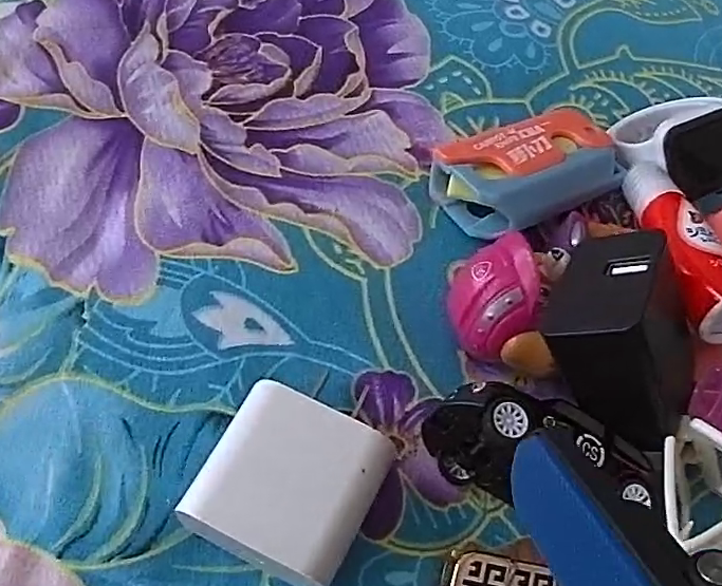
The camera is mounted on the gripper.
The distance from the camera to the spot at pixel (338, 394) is 19 cm.
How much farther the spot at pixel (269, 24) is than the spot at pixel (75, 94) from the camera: 3 cm.
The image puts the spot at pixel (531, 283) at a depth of 18 cm.
